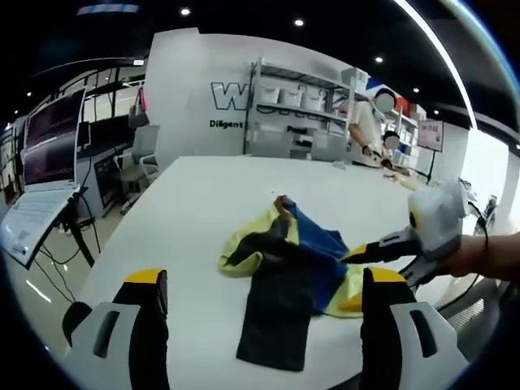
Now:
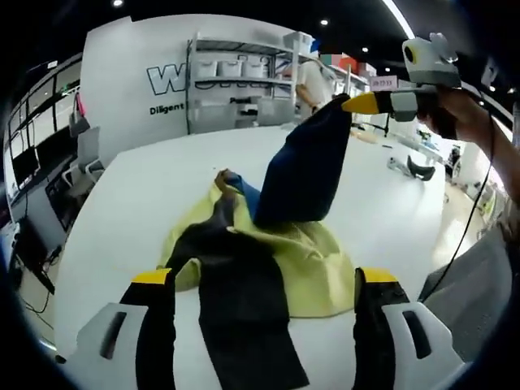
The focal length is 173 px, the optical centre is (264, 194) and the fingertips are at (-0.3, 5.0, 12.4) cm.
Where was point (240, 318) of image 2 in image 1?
[281, 304]
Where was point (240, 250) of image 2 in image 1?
[290, 255]
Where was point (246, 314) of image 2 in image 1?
[284, 302]
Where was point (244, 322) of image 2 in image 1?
[281, 306]
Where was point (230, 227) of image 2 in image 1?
[286, 238]
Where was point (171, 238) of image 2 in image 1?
[234, 238]
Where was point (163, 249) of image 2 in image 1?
[226, 245]
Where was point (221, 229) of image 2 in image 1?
[278, 239]
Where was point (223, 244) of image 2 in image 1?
[278, 249]
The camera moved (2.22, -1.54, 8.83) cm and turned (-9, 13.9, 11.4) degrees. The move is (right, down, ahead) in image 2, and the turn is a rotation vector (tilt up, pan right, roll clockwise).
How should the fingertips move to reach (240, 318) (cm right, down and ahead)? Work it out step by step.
Match in image 1: (281, 304)
Lens distortion: too large to triangulate
Estimated depth ≈ 15.1 cm
Right of the camera ≈ -2.6 cm
Down from the camera ≈ 13.5 cm
Offset = (right, down, depth) - fingertips = (-2.6, 13.5, 15.1) - (-0.3, 5.0, 12.4) = (-2.3, 8.5, 2.7) cm
Between the fingers? no
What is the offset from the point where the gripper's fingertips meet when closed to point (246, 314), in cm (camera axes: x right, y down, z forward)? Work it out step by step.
Match in image 1: (284, 302)
Lens distortion: too large to triangulate
Estimated depth ≈ 15.6 cm
Right of the camera ≈ -2.0 cm
Down from the camera ≈ 13.2 cm
Offset = (right, down, depth) - fingertips = (-2.0, 13.2, 15.6) - (-0.3, 5.0, 12.4) = (-1.7, 8.2, 3.2) cm
Between the fingers? no
